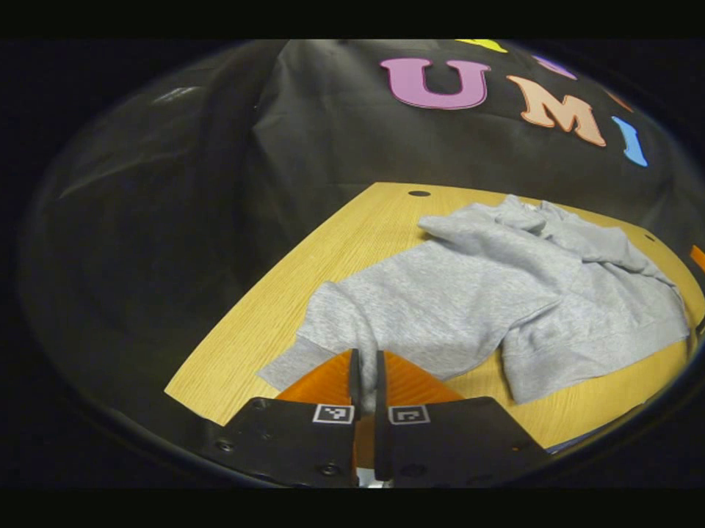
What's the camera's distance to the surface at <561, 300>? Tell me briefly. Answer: It's 0.144 m away.
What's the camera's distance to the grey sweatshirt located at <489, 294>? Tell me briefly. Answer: Estimated at 0.184 m.
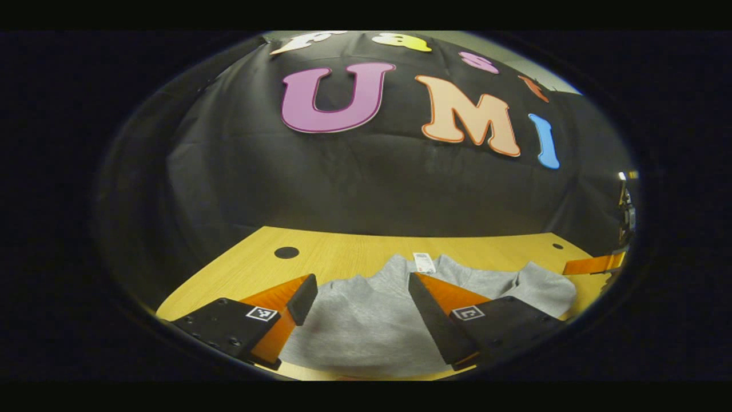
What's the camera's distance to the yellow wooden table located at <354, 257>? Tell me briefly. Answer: It's 0.414 m away.
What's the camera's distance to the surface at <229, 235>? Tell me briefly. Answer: Estimated at 0.519 m.
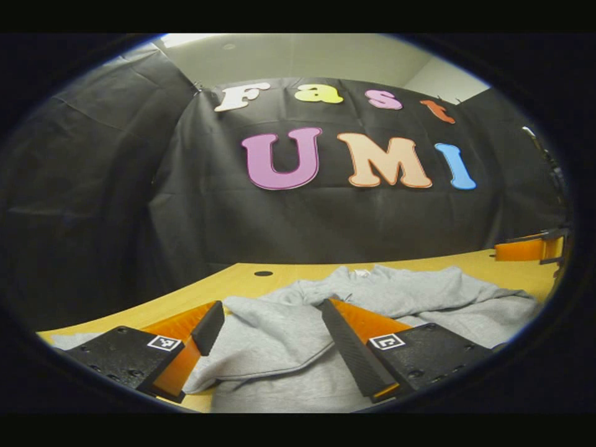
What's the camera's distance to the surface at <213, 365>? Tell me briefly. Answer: It's 0.124 m away.
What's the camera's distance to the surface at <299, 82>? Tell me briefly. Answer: Estimated at 0.731 m.
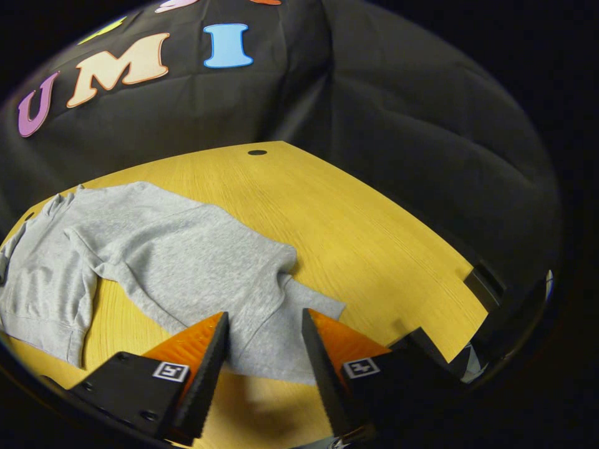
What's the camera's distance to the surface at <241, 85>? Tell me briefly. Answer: It's 0.530 m away.
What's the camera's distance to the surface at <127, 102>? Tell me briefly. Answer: Estimated at 0.341 m.
